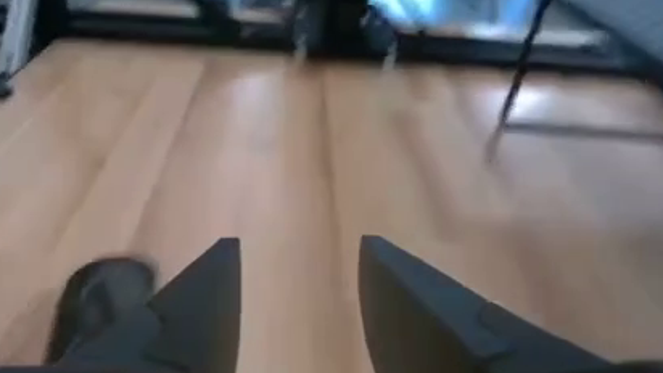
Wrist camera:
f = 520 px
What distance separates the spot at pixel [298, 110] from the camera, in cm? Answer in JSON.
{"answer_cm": 52}

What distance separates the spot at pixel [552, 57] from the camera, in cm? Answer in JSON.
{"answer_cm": 69}

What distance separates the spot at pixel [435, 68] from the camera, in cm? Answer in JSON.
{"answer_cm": 65}

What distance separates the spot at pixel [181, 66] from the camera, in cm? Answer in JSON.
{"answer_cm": 58}

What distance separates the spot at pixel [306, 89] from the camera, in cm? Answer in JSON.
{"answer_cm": 56}

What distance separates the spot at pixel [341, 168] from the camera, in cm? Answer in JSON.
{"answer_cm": 44}

